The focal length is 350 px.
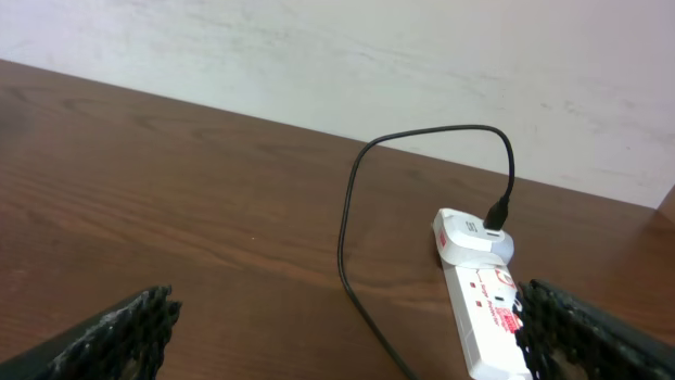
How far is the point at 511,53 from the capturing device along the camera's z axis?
0.529 meters

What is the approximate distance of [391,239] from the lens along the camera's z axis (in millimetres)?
401

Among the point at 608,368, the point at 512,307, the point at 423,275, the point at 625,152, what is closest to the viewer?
the point at 608,368

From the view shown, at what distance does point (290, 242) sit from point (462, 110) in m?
0.381

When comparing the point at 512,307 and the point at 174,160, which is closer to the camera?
the point at 512,307

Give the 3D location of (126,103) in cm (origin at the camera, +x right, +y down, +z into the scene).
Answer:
(-34.7, -14.2, 57.3)

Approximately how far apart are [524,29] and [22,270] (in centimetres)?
64.9

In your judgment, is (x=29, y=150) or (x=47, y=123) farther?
(x=47, y=123)

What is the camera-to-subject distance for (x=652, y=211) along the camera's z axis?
61.0 centimetres

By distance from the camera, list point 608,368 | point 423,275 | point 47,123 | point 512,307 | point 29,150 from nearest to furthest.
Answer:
point 608,368 < point 512,307 < point 423,275 < point 29,150 < point 47,123

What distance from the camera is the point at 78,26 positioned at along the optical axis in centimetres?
57.2

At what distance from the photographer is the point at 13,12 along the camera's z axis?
0.571 metres

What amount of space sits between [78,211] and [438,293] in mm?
365

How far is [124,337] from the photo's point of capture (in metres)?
0.079

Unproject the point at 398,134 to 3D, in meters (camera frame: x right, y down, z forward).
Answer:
(0.104, -0.095, 0.597)

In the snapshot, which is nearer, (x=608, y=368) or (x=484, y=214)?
(x=608, y=368)

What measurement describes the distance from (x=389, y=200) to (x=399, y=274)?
0.137 m

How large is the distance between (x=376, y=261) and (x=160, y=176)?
27.4 centimetres

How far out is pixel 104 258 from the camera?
30.3 centimetres

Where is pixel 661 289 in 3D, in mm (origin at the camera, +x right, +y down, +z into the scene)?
(391, 120, 422)

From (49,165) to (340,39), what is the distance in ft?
1.372

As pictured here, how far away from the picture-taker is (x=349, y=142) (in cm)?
60.7

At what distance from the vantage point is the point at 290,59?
566mm
